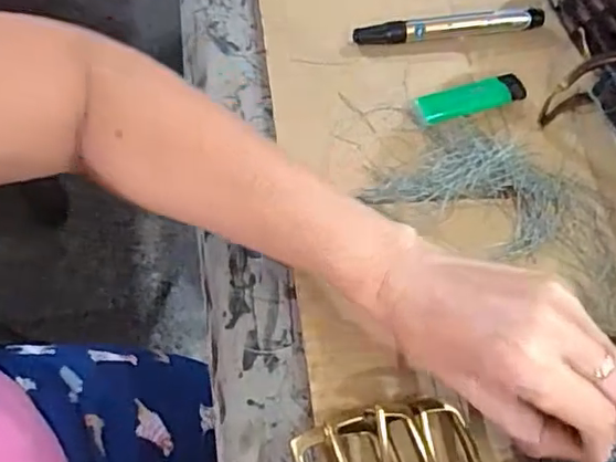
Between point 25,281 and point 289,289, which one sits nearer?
point 289,289

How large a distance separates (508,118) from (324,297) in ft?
0.630

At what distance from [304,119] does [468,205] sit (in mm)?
126

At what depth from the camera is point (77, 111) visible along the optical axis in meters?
0.319

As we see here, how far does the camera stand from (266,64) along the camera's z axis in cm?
45.7

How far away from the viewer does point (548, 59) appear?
0.474 m

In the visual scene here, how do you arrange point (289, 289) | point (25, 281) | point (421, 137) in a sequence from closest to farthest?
1. point (289, 289)
2. point (421, 137)
3. point (25, 281)

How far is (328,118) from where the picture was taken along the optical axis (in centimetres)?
43.1

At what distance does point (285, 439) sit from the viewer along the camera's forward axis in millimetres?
326

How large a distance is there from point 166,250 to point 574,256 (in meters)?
1.005

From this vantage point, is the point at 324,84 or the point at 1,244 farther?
the point at 1,244

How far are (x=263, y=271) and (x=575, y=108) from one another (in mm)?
254

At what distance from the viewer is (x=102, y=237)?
4.251ft

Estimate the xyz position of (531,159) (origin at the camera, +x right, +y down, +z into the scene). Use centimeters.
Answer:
(14.9, -4.7, 41.5)

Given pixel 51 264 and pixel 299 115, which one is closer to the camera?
pixel 299 115

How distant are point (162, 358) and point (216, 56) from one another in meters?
0.229

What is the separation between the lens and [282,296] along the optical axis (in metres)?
0.367

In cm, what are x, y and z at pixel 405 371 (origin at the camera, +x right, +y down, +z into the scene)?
(5.4, 7.8, 34.5)

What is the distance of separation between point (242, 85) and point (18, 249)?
0.985 meters

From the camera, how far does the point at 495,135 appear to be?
42.6cm

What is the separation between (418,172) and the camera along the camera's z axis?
40.7cm

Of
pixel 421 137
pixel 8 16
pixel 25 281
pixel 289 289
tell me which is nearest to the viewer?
pixel 8 16

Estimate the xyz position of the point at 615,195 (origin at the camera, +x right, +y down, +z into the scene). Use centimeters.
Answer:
(20.5, -2.4, 41.4)
